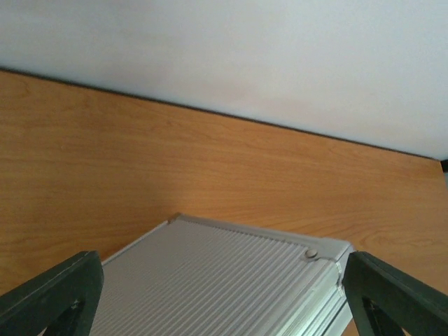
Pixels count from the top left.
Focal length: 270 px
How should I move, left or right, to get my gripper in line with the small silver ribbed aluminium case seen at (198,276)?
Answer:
Left
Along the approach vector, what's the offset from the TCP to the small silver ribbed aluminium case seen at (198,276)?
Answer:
About 5.2 cm
